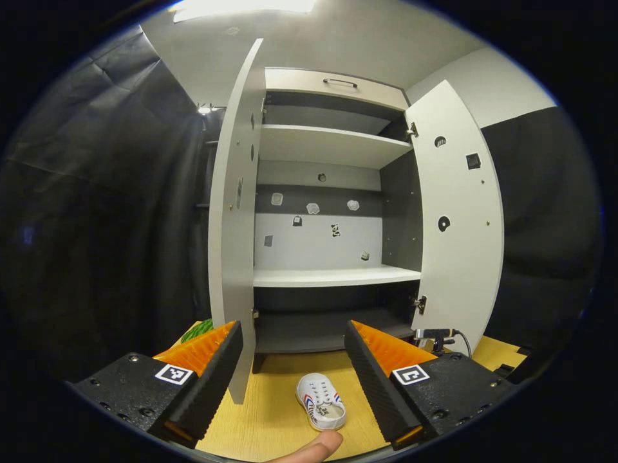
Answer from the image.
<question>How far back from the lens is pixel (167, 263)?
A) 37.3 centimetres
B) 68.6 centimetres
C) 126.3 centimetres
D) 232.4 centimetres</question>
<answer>B</answer>
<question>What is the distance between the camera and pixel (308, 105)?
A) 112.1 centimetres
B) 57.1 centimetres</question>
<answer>B</answer>
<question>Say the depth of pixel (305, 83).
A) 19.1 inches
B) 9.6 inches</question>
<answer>A</answer>
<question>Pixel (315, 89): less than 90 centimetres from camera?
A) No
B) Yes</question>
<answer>B</answer>
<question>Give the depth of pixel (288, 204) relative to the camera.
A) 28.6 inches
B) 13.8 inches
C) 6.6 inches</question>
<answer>A</answer>
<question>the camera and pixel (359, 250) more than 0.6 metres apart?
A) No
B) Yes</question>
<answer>B</answer>
